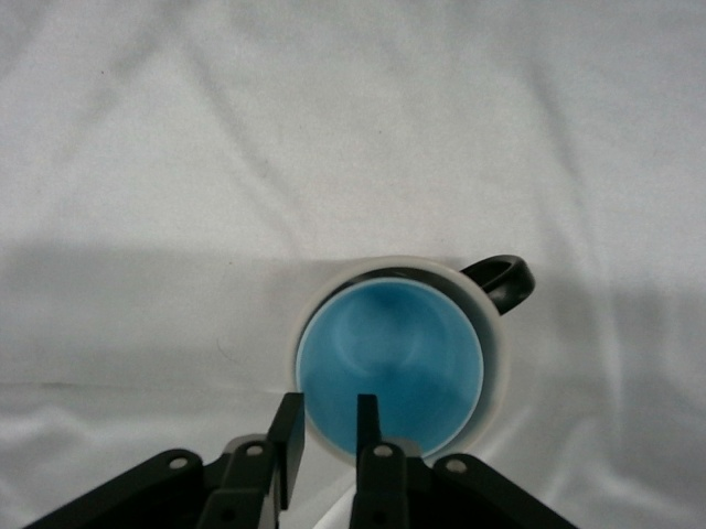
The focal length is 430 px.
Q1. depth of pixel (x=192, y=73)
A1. 24 cm.

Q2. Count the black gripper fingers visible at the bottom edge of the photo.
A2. Two fingers

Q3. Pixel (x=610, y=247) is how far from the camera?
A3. 27 cm.

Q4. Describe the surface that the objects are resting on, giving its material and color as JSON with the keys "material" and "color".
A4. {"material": "cloth", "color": "white"}

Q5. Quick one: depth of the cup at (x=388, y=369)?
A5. 23 cm.

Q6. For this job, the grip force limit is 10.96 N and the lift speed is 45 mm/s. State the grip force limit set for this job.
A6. 10.96 N

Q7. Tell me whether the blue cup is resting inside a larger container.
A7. Yes, the blue cup is nested inside a larger container with a pale rim.

